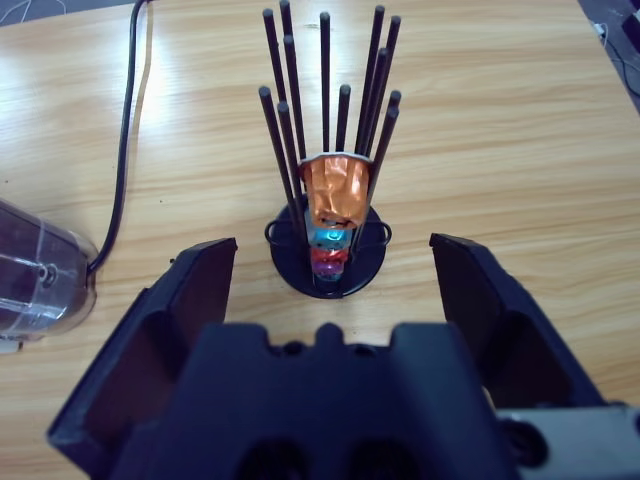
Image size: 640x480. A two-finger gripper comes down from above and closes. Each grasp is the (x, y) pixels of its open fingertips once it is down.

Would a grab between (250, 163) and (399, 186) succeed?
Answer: Yes

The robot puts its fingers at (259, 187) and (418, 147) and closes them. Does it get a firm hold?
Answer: Yes

